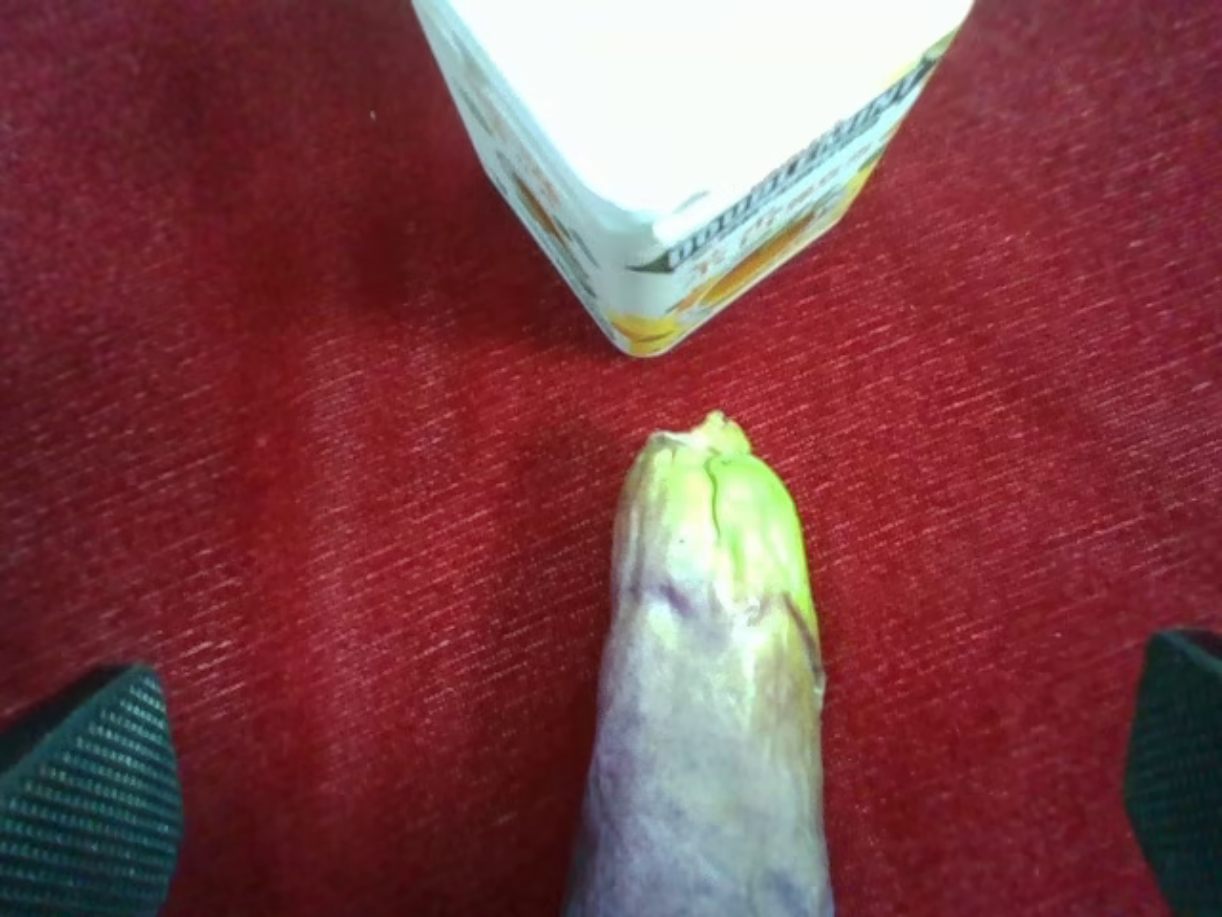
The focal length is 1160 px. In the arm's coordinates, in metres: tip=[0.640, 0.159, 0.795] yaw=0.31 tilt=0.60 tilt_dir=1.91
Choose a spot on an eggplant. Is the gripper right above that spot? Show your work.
Eggplant: at (701, 807)
Where the gripper would land: (652, 724)
Error right in the image ~ 0.004 m
Error up in the image ~ -0.010 m
Image right, in the arm's axes = (cos(yaw), sin(yaw)) = (cos(0.31), sin(0.31)) = (0.952, 0.305)
Image up, in the arm's axes = (-sin(yaw), cos(yaw)) = (-0.305, 0.952)
Move = error right * image right + error up * image up = 0.004 * (0.952, 0.305) + (-0.010) * (-0.305, 0.952) = (0.007, -0.008) m
Target = tip + move = (0.640, 0.159) + (0.007, -0.008) = (0.647, 0.151) m
Distance to move = sqrt(0.007**2 + (-0.008)**2) = 0.011 m
Lined up (within 0.02 m)? 0.011 < 0.02, so yes
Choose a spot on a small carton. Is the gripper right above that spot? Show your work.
Small carton: at (673, 144)
Where the gripper would land: (652, 724)
Error right in the image ~ 0.003 m
Error up in the image ~ 0.049 m
Image right, in the arm's axes = (cos(yaw), sin(yaw)) = (cos(0.31), sin(0.31)) = (0.952, 0.305)
Image up, in the arm's axes = (-sin(yaw), cos(yaw)) = (-0.305, 0.952)
Move = error right * image right + error up * image up = 0.003 * (0.952, 0.305) + 0.049 * (-0.305, 0.952) = (-0.012, 0.048) m
Target = tip + move = (0.640, 0.159) + (-0.012, 0.048) = (0.628, 0.207) m
Distance to move = sqrt((-0.012)**2 + 0.048**2) = 0.049 m
Lined up (within 0.02 m)? 0.049 >= 0.02, so no
